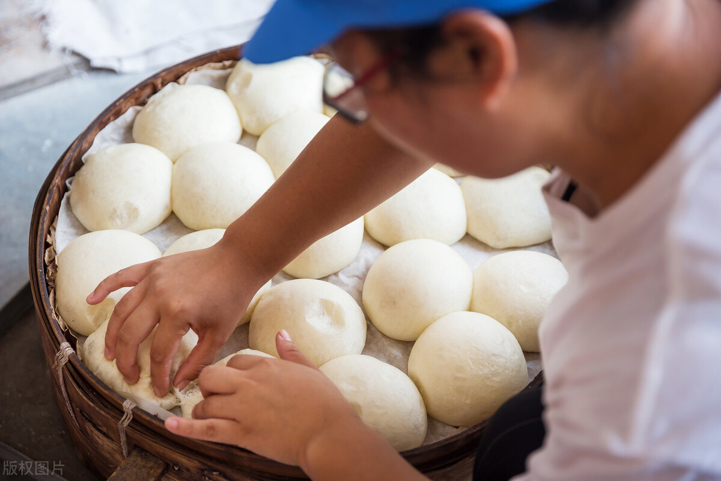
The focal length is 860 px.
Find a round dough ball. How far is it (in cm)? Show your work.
Pixel: (465, 367)
Opposite edges: (418, 387), (519, 346)
Apparent size = √((519 − 418)² + (387 − 346)²) = 109 px
Physical size ≈ 11.5 cm
Distance from the camera = focal length × physical size / apparent size = 860 × 11.5 / 109 = 90.7 cm
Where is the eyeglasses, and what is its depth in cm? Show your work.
Pixel: (349, 89)
Opposite edges: (331, 107), (396, 51)
Apparent size = √((396 − 331)² + (107 − 51)²) = 86 px
Physical size ≈ 6.1 cm
Distance from the camera = focal length × physical size / apparent size = 860 × 6.1 / 86 = 61.0 cm
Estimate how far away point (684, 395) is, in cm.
56.3
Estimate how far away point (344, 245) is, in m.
1.009
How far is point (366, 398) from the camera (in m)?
0.859
